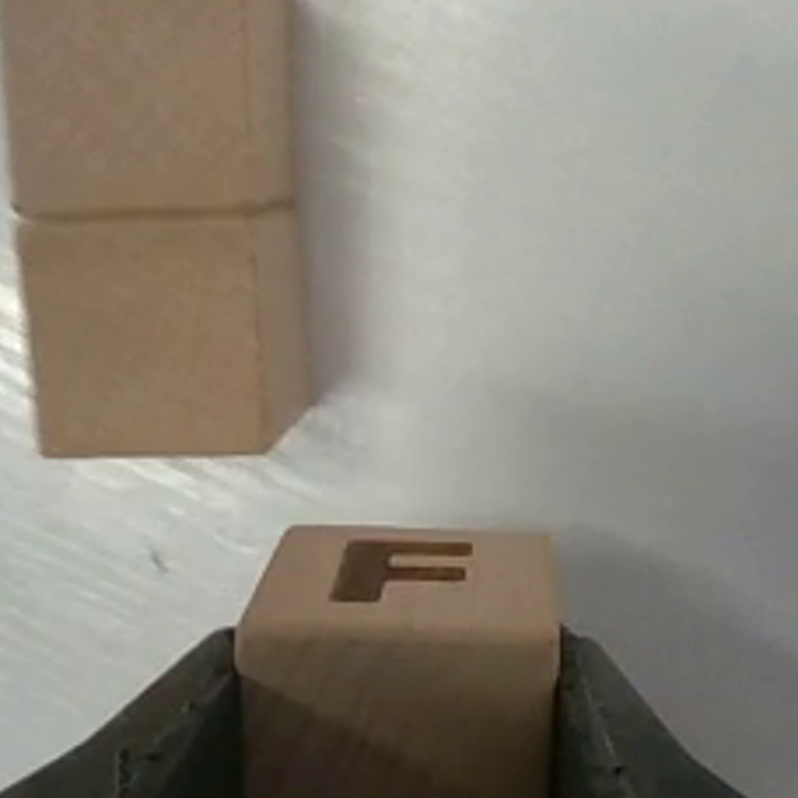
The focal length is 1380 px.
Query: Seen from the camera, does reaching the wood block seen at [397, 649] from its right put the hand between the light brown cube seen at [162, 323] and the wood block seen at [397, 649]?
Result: no
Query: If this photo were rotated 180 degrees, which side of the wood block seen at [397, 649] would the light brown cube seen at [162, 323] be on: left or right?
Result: right
